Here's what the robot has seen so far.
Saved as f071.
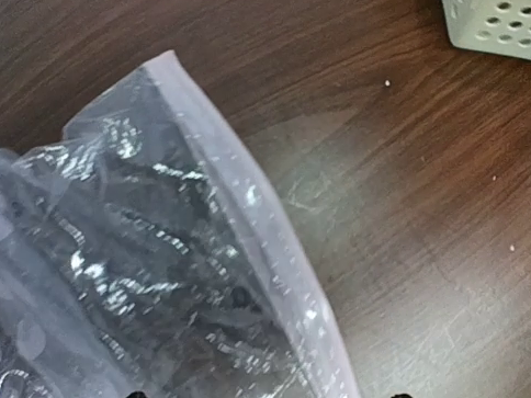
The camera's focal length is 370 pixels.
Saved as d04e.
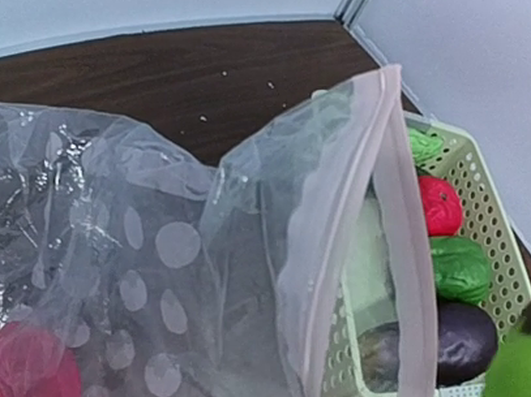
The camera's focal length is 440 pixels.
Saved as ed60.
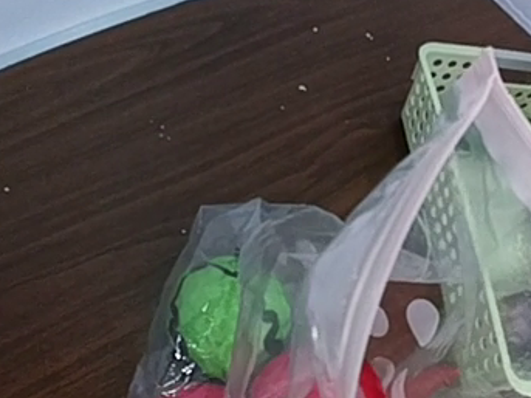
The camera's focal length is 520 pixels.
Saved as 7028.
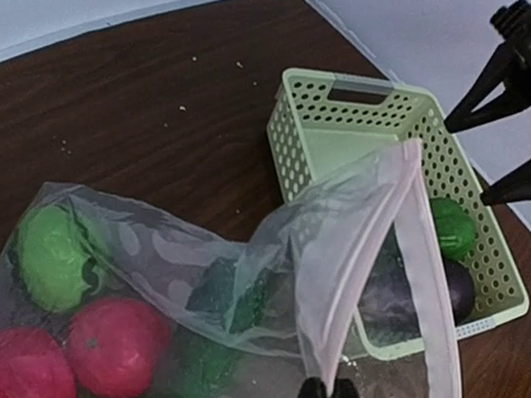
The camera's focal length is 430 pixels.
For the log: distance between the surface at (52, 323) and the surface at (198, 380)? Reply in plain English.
The distance of the surface at (52, 323) from the surface at (198, 380) is about 102mm.
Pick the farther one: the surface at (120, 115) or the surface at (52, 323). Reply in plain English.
In terms of distance to the camera, between the surface at (120, 115) and the surface at (52, 323) the larger belongs to the surface at (120, 115).
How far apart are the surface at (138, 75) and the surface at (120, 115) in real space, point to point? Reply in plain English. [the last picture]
The real-world distance between the surface at (138, 75) and the surface at (120, 115) is approximately 64mm.
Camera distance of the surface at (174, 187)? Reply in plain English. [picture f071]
Relative to the camera, the surface at (174, 187) sits at a depth of 175mm.
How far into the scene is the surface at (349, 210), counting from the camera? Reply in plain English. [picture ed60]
The surface at (349, 210) appears at a camera distance of 420mm.
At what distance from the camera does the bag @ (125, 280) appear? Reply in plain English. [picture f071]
The range from the camera to the bag @ (125, 280) is 175mm.
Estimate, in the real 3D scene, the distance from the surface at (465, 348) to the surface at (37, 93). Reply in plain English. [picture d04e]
The straight-line distance between the surface at (465, 348) and the surface at (37, 93) is 470mm.
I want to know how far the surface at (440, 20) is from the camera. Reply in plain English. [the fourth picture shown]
Relative to the camera, the surface at (440, 20) sits at a depth of 567mm.
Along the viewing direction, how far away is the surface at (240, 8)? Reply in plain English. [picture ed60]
The z-distance from the camera to the surface at (240, 8) is 528mm.
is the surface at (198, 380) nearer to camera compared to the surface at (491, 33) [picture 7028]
yes
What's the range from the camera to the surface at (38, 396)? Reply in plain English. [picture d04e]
The z-distance from the camera to the surface at (38, 396) is 225mm.
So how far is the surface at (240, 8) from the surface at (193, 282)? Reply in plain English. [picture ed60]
The distance from the surface at (240, 8) to the surface at (193, 282) is 327mm.
